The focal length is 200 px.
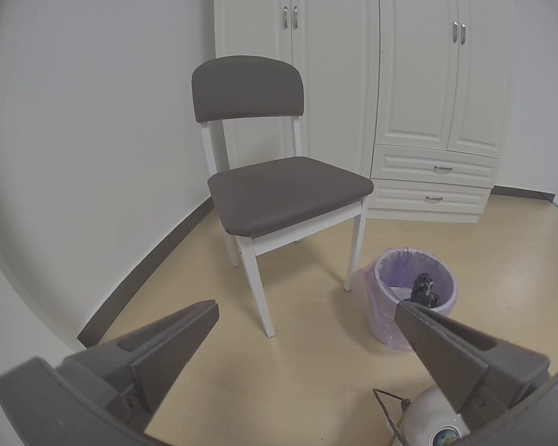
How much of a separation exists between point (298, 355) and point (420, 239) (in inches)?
32.85

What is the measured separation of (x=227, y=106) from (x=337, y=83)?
537mm

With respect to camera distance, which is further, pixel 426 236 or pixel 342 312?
pixel 426 236

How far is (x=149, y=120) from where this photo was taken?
29.68 inches

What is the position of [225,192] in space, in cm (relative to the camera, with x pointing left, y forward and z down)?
(13.1, 47.2, -7.2)

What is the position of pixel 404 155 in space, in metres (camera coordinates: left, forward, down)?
(-0.622, 0.822, -0.337)

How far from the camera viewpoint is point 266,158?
3.386 ft

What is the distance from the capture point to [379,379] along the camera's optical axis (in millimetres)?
422

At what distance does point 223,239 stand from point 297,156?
60.0 cm

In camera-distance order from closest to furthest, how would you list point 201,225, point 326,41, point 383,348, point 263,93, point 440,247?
1. point 383,348
2. point 263,93
3. point 326,41
4. point 440,247
5. point 201,225

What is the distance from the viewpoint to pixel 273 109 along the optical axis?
611 mm

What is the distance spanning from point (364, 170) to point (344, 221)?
0.320m

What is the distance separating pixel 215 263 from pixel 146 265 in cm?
32.8

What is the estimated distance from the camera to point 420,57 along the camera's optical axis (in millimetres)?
550

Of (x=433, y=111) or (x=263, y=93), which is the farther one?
(x=433, y=111)

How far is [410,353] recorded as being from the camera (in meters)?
0.456

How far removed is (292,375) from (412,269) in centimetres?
47.4

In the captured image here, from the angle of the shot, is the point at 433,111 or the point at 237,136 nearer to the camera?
the point at 433,111

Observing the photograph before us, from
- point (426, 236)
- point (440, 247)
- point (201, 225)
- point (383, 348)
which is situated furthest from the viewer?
point (201, 225)

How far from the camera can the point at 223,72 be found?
0.496m

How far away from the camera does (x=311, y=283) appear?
2.471 ft

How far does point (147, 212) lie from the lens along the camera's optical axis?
0.837 metres

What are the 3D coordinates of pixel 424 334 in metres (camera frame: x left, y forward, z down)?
(-0.056, 0.060, 0.046)
